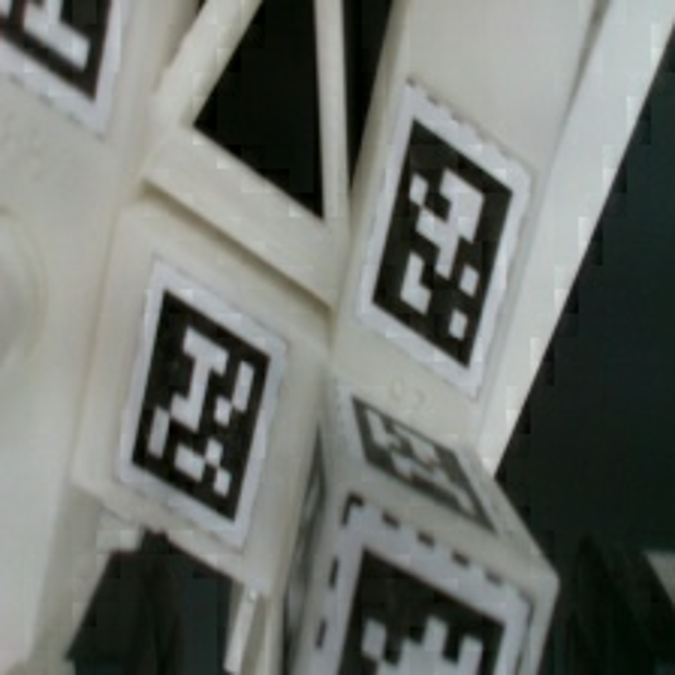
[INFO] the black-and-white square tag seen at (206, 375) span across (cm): 2.5
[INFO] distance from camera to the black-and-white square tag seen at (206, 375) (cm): 8.8
